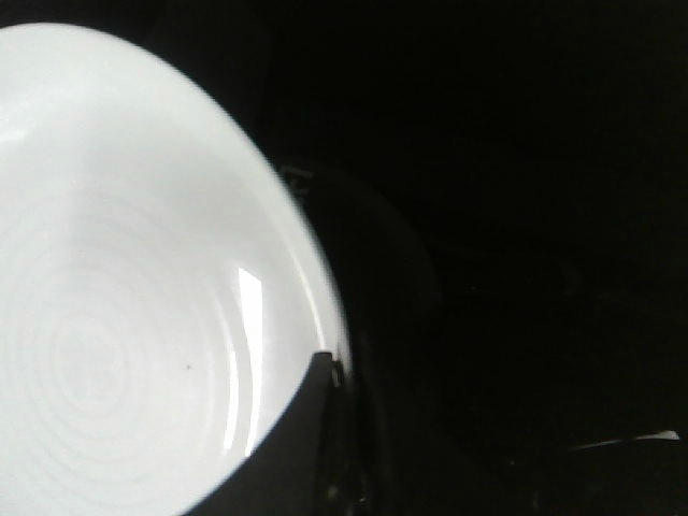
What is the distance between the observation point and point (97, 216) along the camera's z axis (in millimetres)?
158

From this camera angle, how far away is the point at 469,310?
0.172m

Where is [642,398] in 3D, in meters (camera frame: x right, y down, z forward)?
(0.087, 0.044, 0.155)

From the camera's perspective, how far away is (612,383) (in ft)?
0.516

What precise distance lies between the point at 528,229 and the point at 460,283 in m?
0.027

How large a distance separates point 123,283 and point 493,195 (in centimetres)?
11.8

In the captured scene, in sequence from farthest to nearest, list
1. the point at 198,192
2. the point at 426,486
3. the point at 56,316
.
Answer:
the point at 56,316 → the point at 198,192 → the point at 426,486

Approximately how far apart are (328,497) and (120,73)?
0.121 metres

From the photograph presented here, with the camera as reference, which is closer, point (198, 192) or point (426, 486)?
point (426, 486)

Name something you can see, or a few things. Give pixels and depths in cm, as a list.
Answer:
- dish (108,323): 16.1 cm

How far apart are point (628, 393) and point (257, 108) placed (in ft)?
0.514

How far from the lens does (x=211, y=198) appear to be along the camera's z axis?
0.145 meters

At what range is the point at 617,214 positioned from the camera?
160mm

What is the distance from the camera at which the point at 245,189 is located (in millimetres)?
140

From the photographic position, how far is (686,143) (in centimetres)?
15.5

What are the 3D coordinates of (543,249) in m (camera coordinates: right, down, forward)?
(0.063, 0.001, 0.166)

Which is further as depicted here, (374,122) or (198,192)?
(374,122)

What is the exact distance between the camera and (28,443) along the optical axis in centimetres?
17.2
